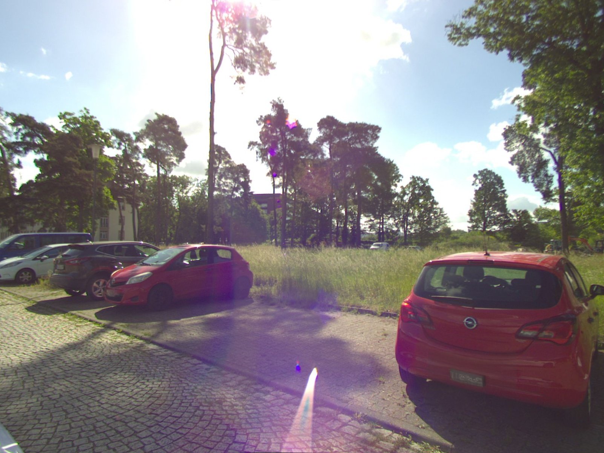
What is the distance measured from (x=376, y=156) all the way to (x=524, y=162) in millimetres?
16914

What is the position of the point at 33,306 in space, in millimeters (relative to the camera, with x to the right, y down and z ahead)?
(-7171, 2091, 9641)

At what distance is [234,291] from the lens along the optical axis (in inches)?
395

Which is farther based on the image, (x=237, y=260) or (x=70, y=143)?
(x=70, y=143)

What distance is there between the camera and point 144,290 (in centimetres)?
808

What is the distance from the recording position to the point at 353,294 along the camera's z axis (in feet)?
31.6

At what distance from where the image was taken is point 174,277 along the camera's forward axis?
871 cm

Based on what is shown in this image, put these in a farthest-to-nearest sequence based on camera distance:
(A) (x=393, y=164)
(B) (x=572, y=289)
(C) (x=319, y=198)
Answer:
(C) (x=319, y=198), (A) (x=393, y=164), (B) (x=572, y=289)

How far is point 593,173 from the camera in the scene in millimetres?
22424

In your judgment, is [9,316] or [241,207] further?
[241,207]

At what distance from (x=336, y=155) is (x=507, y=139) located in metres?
21.5

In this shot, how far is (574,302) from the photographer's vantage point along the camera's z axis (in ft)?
13.6

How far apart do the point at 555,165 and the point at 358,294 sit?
41.2 metres

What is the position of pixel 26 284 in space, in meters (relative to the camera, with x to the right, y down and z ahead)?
(-10.51, 2.14, 13.75)

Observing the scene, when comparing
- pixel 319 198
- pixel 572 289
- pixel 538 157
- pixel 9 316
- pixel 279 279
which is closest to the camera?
pixel 572 289

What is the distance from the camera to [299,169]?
56.5 meters

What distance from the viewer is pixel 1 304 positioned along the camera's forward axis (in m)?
9.80

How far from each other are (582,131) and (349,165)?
30.4 m

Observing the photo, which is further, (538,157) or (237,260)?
(538,157)

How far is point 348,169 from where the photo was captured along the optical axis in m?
59.0

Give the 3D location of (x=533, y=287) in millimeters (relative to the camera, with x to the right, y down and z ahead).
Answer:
(2188, 561, 3729)

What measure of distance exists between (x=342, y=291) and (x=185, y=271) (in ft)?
13.1

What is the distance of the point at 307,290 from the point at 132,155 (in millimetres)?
66894
